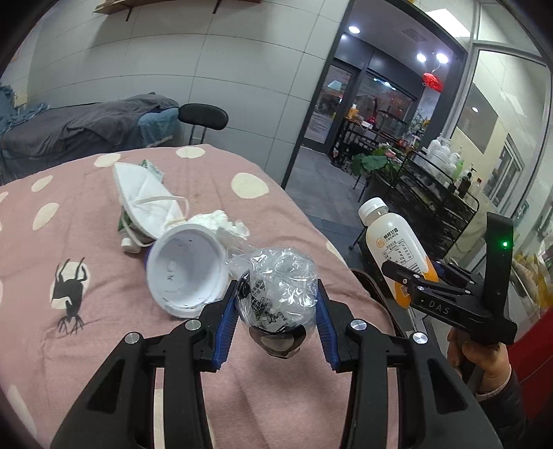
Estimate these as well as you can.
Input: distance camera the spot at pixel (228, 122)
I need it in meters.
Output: 1.14
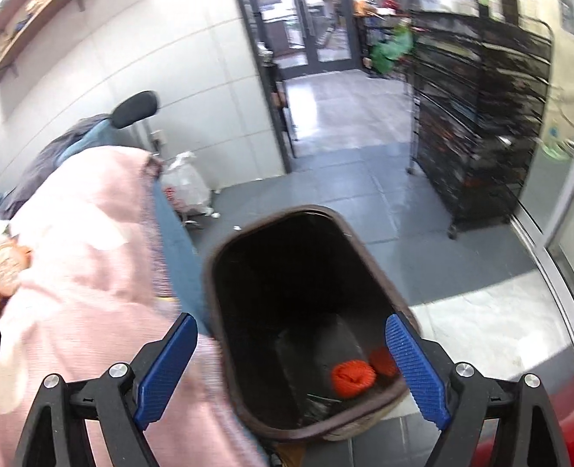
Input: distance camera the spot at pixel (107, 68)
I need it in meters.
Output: 0.91
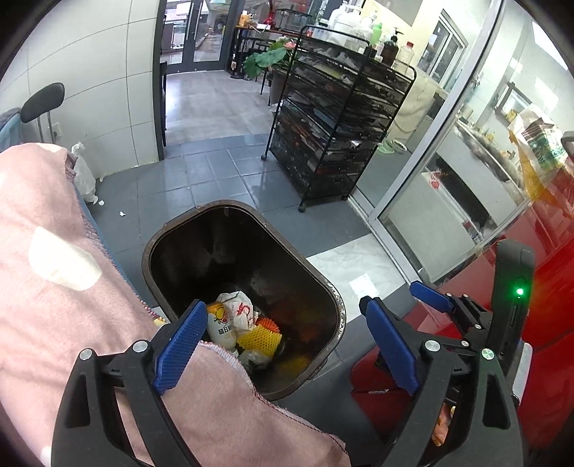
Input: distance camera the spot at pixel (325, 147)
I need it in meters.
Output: 0.85
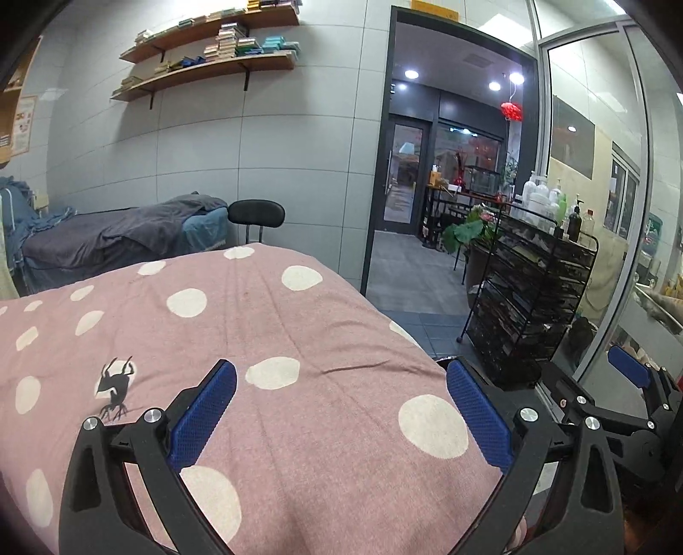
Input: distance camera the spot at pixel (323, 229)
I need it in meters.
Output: 1.37
